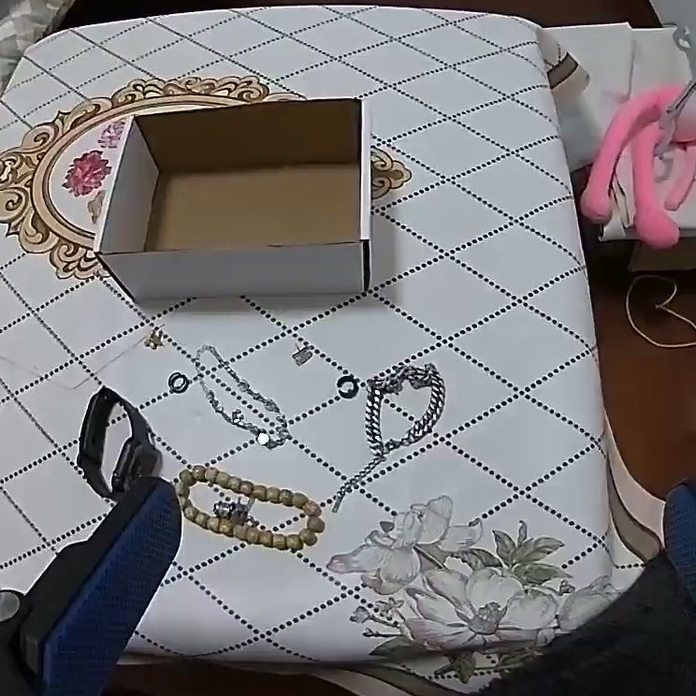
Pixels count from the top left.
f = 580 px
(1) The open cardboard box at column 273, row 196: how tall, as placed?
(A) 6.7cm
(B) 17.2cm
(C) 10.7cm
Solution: A
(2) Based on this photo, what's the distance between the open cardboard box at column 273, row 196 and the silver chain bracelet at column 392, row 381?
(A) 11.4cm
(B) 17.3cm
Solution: B
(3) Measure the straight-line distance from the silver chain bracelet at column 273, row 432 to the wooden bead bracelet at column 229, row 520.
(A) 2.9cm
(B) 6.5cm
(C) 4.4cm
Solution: B
